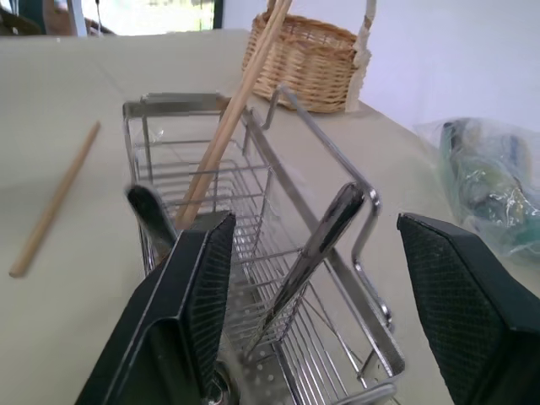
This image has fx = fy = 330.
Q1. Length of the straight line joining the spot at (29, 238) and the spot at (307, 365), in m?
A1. 0.256 m

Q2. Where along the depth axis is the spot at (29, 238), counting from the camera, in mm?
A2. 286 mm

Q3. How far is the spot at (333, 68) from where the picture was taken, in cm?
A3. 52.2 cm

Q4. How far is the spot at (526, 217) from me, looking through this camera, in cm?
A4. 36.8 cm

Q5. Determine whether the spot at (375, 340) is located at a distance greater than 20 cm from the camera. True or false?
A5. False

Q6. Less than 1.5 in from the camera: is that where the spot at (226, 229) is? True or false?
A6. False

